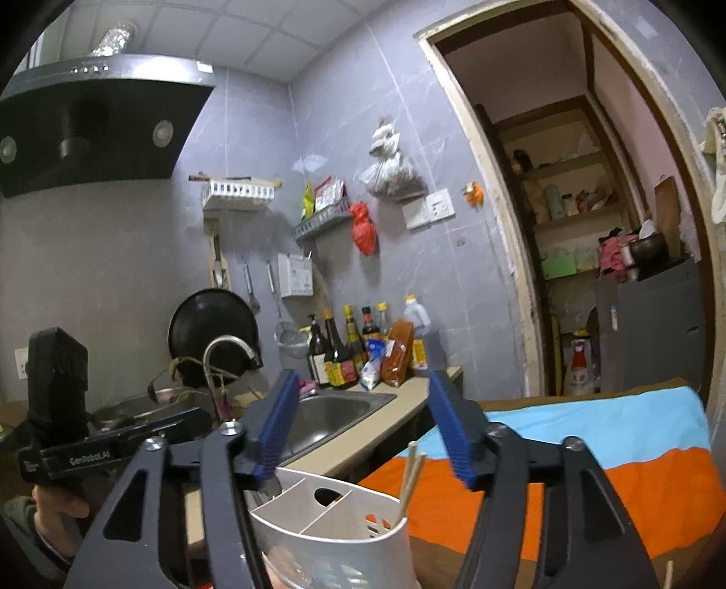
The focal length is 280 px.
What distance separates the spot at pixel (311, 410) from the spot at pixel (317, 268) in centimeters?
Answer: 57.9
In this picture, how far from the camera is the spot at pixel (350, 395) in centimeters?
Answer: 80.9
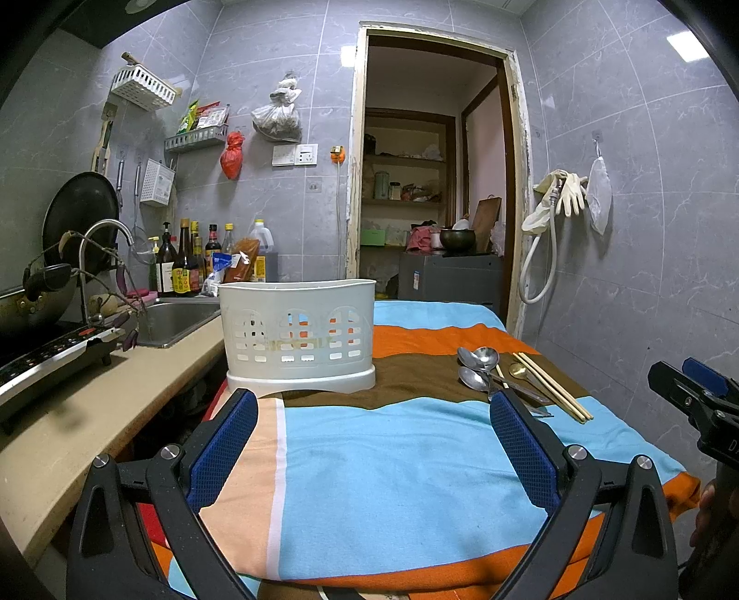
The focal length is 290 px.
What distance separates the spot at pixel (289, 104) from the spot at pixel (349, 469) in centimeters?
Answer: 112.1
In this picture, how far from the camera is the spot at pixel (492, 519) in centimeters?
Answer: 13.5
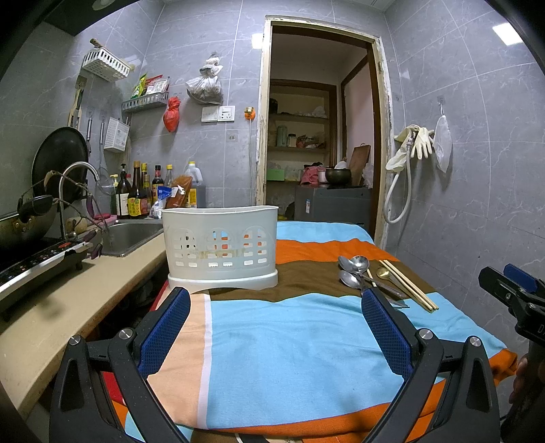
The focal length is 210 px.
What distance separates the spot at pixel (251, 259) from the spot at pixel (315, 139) in centimeters?
Answer: 228.4
In this picture, how far from the camera is the spot at pixel (329, 101) in centimeters?
Answer: 204.4
